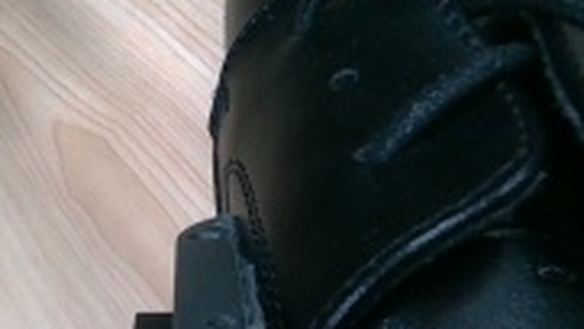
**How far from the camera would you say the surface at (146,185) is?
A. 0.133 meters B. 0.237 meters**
B

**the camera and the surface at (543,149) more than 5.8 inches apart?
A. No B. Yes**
A

